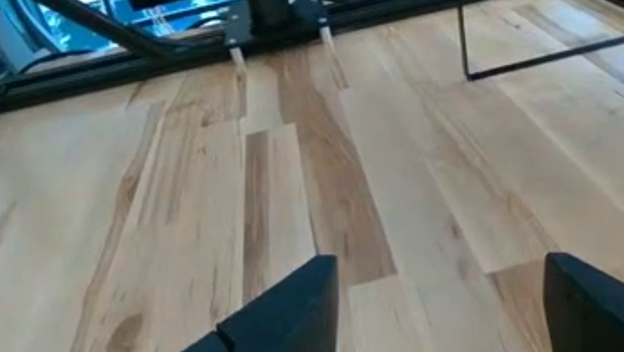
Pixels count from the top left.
Let me know the depth of the point at (563, 121). [centimetres] No need to be exact. Answer in JSON.
=> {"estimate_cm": 42}
Let me know the depth of the point at (532, 53). [centimetres] No need to be exact. Answer in JSON.
=> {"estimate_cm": 54}
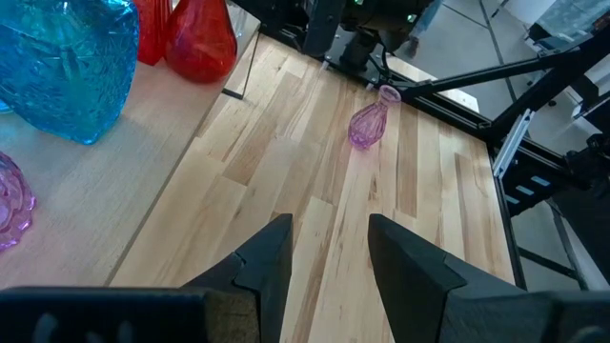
Let me know the depth of the point at (432, 273). [centimetres] No need to be exact. Answer in JSON.
=> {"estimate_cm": 7}
Let me know the depth of the point at (465, 67). [centimetres] No need to be exact. Answer in JSON.
=> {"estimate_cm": 318}
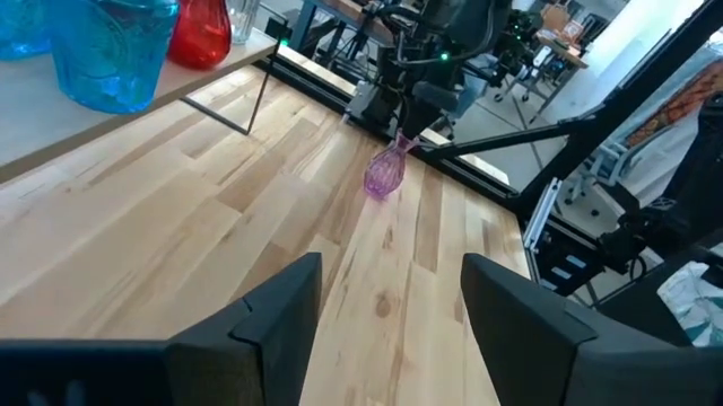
Let me know the depth of the point at (192, 147). [centimetres] No need to be exact. Answer in JSON.
=> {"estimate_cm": 48}
Let me know the depth of the point at (528, 166). [centimetres] No need to be exact. Answer in JSON.
=> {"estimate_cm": 357}
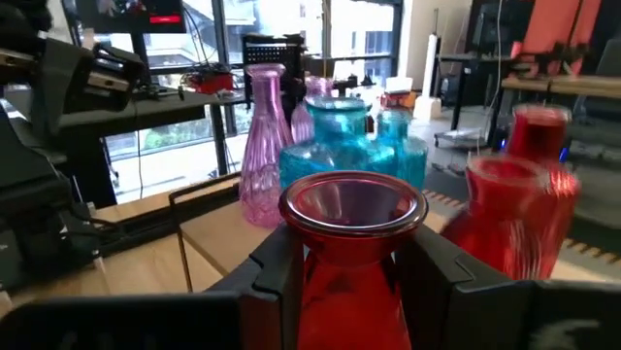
Let me know the depth of the point at (493, 74). [centimetres] No need to be exact. Answer in JSON.
=> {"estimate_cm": 297}
Let me know the depth of the point at (457, 181). [centimetres] No need to be exact. Answer in JSON.
=> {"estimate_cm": 271}
